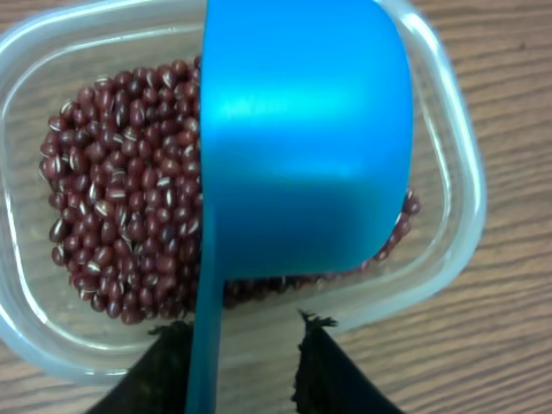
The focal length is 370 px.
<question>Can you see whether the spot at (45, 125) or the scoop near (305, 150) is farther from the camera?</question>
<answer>spot at (45, 125)</answer>
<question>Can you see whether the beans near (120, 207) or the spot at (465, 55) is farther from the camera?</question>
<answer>spot at (465, 55)</answer>
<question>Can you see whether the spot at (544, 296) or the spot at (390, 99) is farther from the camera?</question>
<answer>spot at (544, 296)</answer>
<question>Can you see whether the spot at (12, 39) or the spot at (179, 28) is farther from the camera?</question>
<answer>spot at (179, 28)</answer>
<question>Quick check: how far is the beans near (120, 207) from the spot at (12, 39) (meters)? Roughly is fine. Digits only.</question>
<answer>0.06</answer>
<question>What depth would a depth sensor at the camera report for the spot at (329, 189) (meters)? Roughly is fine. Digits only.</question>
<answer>0.08</answer>
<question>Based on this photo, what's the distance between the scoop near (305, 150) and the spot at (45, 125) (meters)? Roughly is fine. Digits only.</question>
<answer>0.11</answer>
